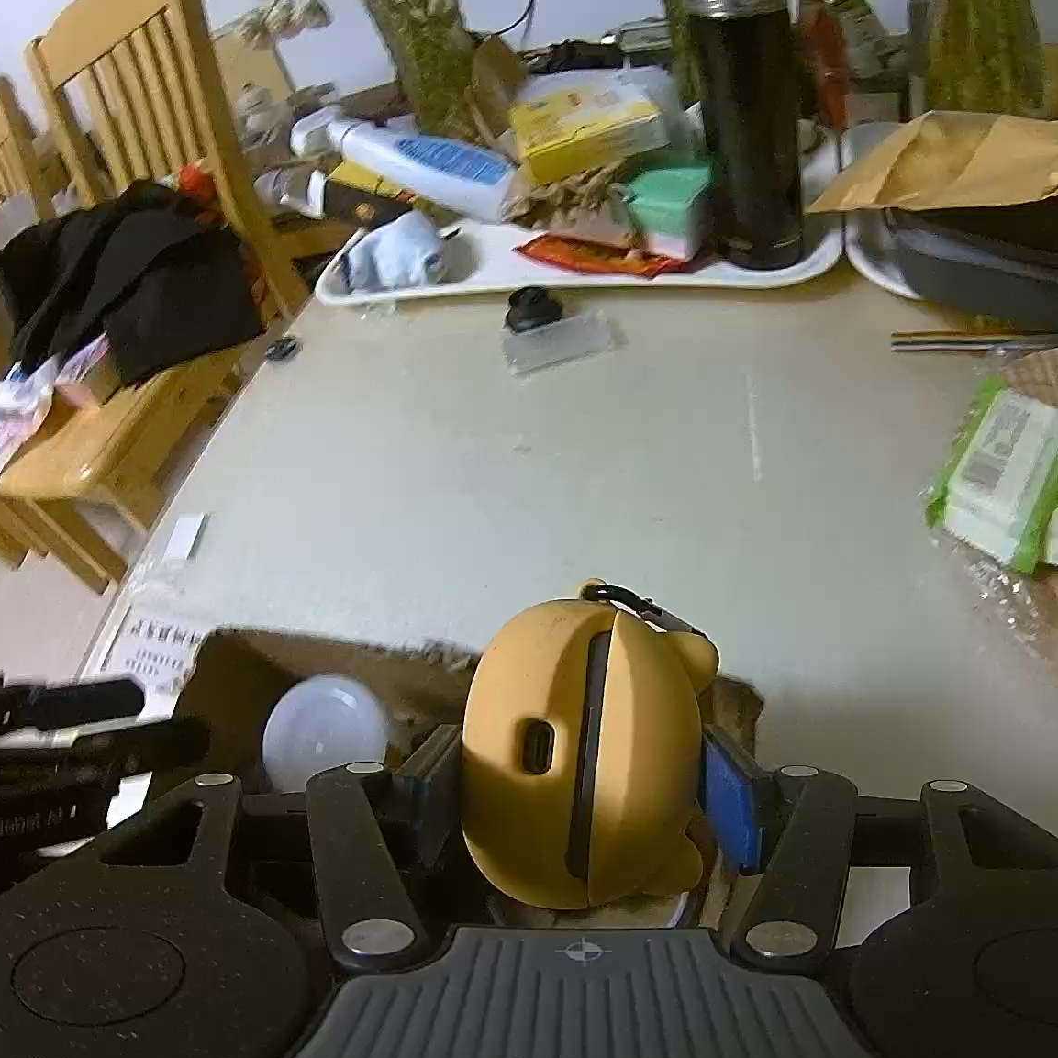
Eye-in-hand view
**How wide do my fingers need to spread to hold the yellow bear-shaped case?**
4.2 cm

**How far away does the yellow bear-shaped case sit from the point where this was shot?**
11.7 cm

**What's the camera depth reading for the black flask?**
28.8 cm

